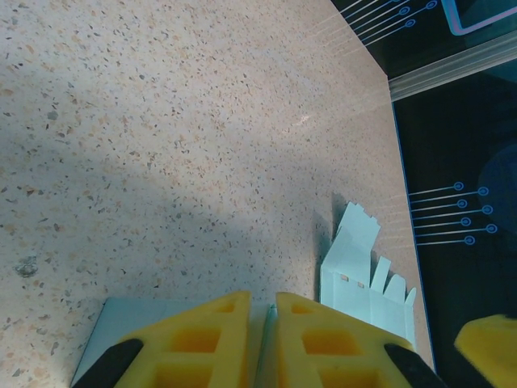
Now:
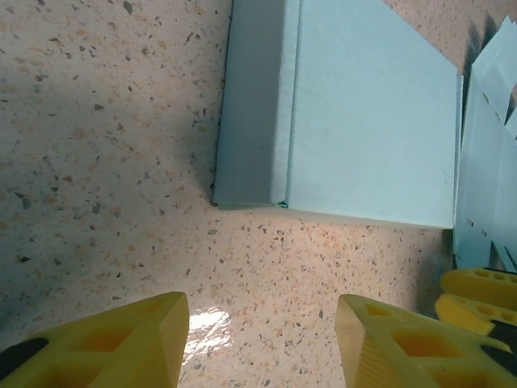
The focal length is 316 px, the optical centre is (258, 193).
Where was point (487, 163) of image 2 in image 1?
hidden
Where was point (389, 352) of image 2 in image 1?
on the gripper
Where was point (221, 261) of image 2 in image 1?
out of view
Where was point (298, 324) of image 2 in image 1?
out of view
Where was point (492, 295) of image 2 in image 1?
out of view
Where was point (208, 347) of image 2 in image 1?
out of view
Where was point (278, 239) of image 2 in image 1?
out of view
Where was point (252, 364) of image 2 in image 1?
out of view
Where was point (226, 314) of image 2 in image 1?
out of view
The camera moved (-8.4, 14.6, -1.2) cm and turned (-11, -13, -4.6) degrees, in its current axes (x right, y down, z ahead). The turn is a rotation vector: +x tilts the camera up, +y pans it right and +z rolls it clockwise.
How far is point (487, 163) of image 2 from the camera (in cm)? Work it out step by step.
In image 1: hidden, so can't triangulate
Depth ≈ 35.5 cm
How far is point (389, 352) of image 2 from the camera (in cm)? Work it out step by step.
In image 1: it moves with the camera, so can't triangulate
Depth ≈ 6.0 cm
